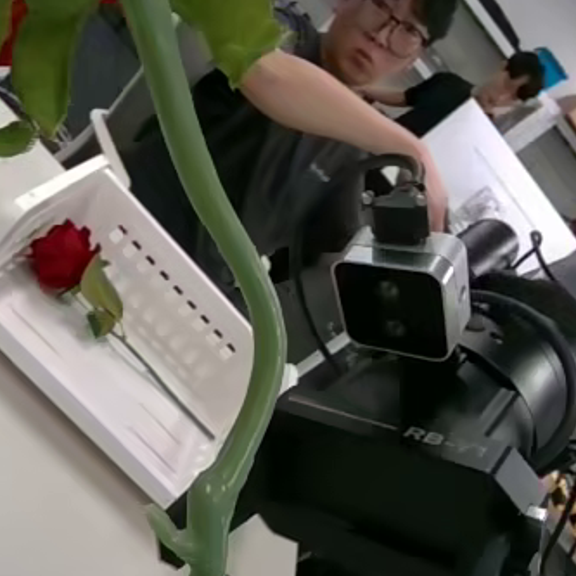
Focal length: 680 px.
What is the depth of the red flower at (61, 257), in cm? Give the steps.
Physical size ≈ 6.8 cm
Edge pixels: (35, 274), (90, 241)
Apparent size = sqrt((90 - 35)^2 + (274 - 241)^2) = 64 px
Distance from the camera = focal length * physical size / apparent size = 680 * 6.8 / 64 = 72.2 cm
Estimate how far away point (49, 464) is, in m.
0.599
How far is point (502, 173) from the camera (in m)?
2.662
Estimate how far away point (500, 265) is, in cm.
35.4
